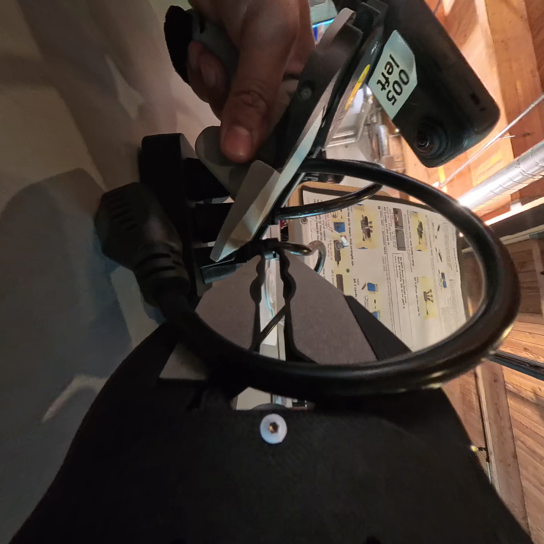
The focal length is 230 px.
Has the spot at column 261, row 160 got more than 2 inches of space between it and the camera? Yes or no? Yes.
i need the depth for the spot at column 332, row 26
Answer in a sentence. Measured from the camera, the spot at column 332, row 26 is 4.4 inches away.
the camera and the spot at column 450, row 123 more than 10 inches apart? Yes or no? No.
